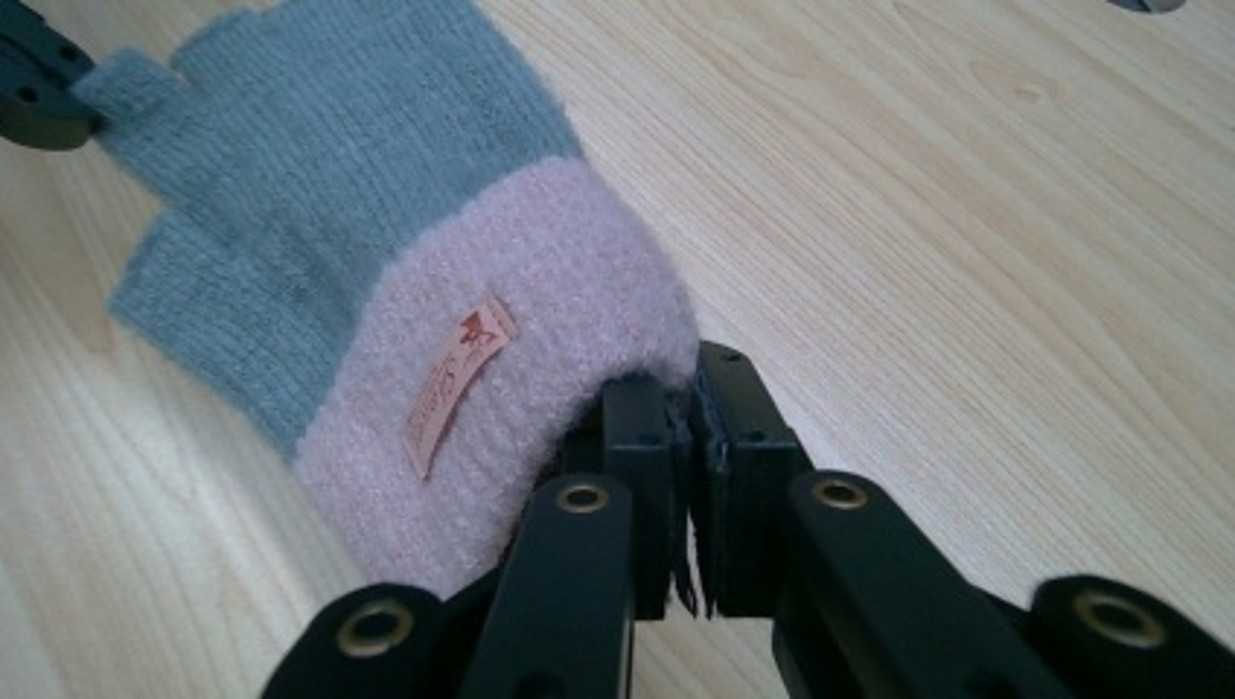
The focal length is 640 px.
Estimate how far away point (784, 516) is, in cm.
6.9
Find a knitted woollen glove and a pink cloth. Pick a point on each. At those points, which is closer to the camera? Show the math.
Knitted woollen glove: pixel (348, 144), depth ≈ 12.4 cm
Pink cloth: pixel (598, 342), depth ≈ 8.7 cm
Compare the depths: 8.7 < 12.4
Closer: pink cloth
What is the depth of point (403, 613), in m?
0.056
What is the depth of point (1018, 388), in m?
0.185
